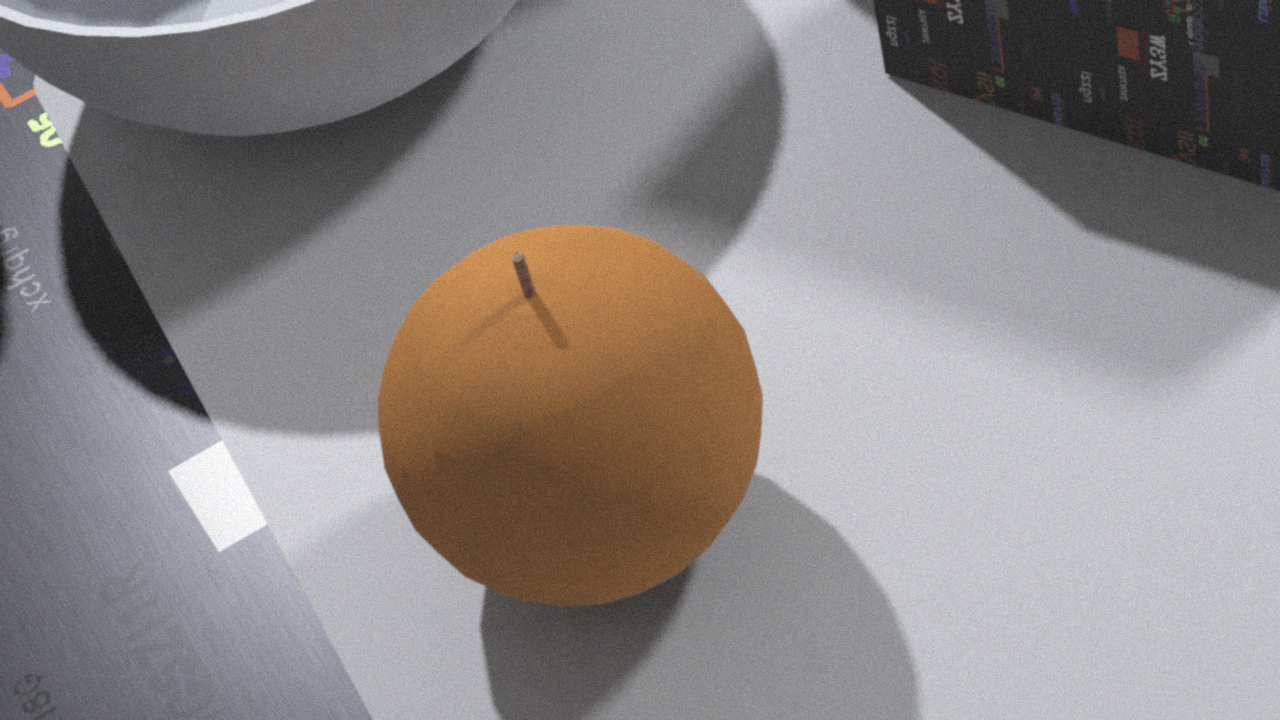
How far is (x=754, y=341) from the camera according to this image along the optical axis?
0.539m

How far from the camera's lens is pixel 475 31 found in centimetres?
58.3

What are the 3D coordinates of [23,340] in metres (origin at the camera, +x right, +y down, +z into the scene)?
(-0.151, -0.005, 0.588)

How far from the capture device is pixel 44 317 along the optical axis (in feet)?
1.943

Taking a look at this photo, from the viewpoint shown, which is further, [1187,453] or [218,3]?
[218,3]

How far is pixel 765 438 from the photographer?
20.44 inches

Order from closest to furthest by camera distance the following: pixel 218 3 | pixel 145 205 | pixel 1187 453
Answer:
pixel 1187 453, pixel 145 205, pixel 218 3

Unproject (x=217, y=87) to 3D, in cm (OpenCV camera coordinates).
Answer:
(-9.8, -6.3, 55.7)

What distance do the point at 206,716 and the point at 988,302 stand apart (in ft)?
0.629

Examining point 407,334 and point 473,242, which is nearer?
point 407,334

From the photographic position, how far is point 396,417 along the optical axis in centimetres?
46.7

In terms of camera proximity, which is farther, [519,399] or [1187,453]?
[1187,453]

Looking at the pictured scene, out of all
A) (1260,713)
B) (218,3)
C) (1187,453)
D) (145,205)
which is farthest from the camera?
(218,3)

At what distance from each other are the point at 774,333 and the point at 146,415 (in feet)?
0.488

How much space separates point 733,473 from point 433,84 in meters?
0.194

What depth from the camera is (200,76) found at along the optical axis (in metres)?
0.553

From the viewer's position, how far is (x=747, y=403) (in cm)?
47.0

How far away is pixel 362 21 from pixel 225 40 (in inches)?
1.23

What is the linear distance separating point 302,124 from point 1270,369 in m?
0.239

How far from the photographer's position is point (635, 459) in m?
0.451

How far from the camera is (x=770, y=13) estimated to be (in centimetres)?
61.4

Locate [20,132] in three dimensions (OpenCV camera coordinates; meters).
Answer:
(-0.166, -0.061, 0.644)

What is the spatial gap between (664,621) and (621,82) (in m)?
0.170
